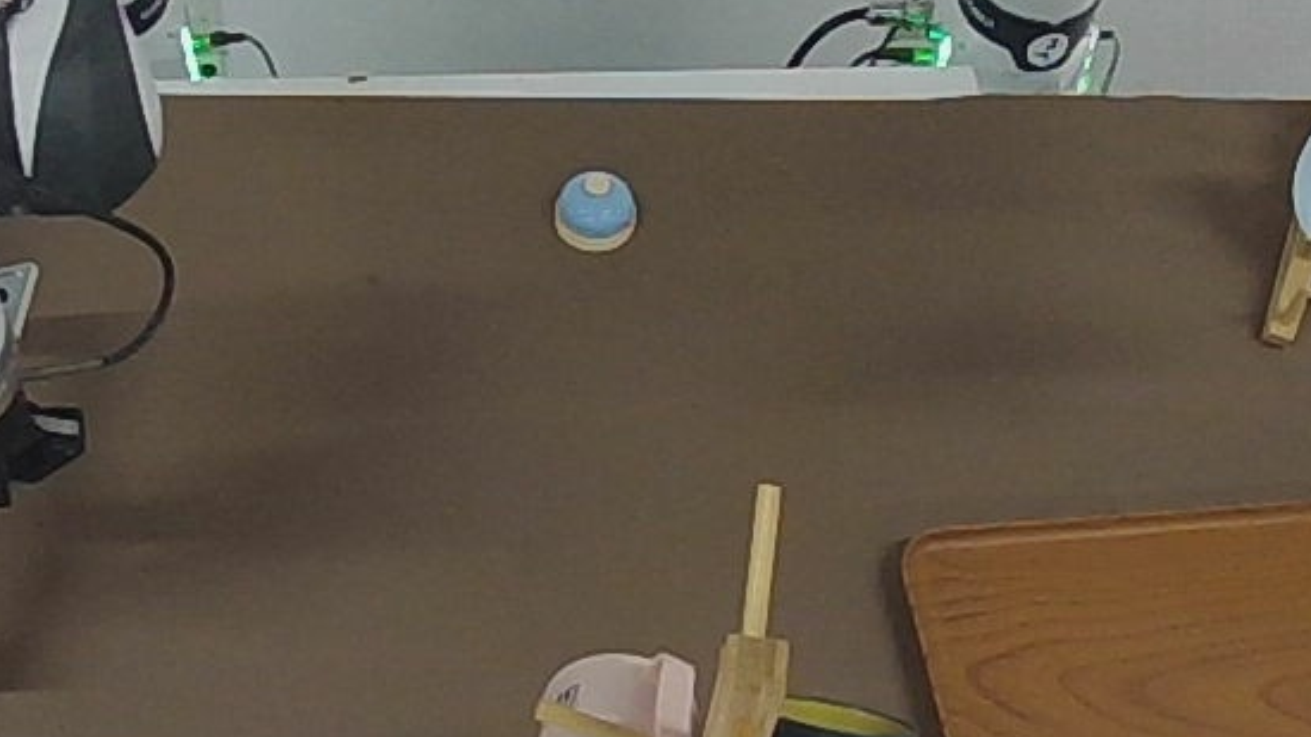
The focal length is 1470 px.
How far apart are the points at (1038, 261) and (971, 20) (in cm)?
30.7
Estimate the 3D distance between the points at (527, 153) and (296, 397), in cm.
29.6
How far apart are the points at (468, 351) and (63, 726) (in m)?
0.382
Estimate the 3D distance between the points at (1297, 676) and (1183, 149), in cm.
47.0
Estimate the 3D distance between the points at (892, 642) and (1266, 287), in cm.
44.3
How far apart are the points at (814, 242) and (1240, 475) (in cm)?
35.3
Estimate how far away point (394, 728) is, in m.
0.919
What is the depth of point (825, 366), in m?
1.087
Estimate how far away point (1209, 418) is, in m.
1.062
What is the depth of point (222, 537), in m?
0.994
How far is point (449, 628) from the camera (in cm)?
96.0
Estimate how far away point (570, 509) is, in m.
1.014
